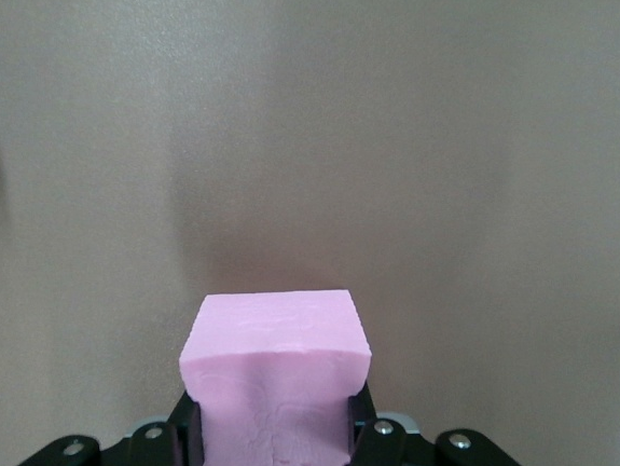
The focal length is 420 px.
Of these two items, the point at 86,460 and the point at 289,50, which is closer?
the point at 86,460

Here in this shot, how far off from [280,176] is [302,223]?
0.022 m

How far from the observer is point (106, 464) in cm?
10.6

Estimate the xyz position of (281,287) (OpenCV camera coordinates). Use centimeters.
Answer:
(-1.3, 2.4, 18.7)

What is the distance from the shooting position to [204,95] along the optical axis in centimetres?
17.1

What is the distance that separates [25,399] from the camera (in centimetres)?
18.3

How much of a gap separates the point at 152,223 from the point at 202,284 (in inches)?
1.32

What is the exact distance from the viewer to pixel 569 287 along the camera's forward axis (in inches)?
7.80

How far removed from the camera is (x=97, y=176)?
0.566 ft

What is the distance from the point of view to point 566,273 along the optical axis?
7.75 inches

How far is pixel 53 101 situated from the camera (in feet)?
0.547

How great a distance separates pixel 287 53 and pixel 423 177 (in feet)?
0.255

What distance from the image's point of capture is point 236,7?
166 millimetres

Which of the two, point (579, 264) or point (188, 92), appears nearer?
point (188, 92)

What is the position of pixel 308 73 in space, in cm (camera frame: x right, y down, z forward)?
(-0.1, -6.6, 17.3)

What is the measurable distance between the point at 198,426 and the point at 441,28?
0.177 metres

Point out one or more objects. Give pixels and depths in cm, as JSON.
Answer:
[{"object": "pink block", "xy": [275, 393], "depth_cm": 12.5}]

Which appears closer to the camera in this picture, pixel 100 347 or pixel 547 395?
pixel 100 347
